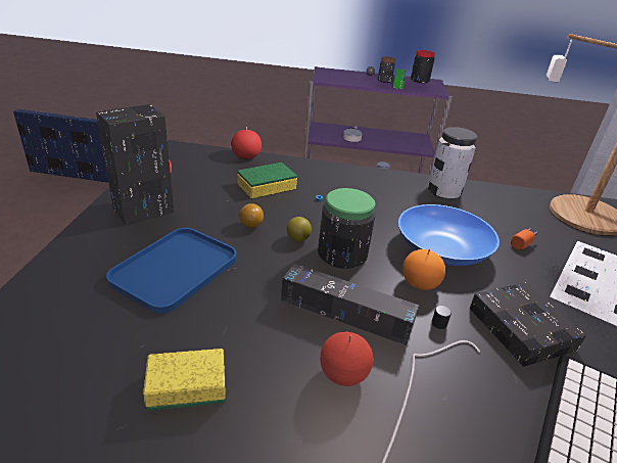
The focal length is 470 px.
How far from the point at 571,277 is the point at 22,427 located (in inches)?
31.78

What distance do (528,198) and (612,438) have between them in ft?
1.949

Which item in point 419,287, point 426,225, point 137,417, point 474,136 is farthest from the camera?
point 474,136

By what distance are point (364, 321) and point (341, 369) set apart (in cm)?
11.6

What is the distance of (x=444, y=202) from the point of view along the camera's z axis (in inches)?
38.04

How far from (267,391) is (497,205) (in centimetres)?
66.0

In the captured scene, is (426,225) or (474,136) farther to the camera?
(474,136)

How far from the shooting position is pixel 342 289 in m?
0.645

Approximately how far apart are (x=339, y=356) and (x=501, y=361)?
0.771ft

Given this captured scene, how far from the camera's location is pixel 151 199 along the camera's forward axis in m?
0.813

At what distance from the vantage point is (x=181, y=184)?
0.942 metres

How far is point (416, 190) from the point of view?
1.002 m

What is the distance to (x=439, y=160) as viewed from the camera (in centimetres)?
94.7

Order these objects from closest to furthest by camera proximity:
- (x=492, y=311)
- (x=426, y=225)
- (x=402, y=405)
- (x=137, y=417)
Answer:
1. (x=137, y=417)
2. (x=402, y=405)
3. (x=492, y=311)
4. (x=426, y=225)

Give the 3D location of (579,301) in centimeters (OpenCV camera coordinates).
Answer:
(42.4, 10.9, 73.5)

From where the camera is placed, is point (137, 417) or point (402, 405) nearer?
point (137, 417)

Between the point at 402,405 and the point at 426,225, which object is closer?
the point at 402,405

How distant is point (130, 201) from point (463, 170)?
634mm

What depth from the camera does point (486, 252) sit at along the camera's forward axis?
787mm

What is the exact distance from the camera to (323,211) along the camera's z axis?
2.391 feet

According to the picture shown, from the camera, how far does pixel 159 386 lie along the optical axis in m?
0.504

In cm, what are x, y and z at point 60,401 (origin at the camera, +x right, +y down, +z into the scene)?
(-27.5, 18.8, 51.4)

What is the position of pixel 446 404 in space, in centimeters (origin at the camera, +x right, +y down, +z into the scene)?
(16.4, 20.4, 55.4)
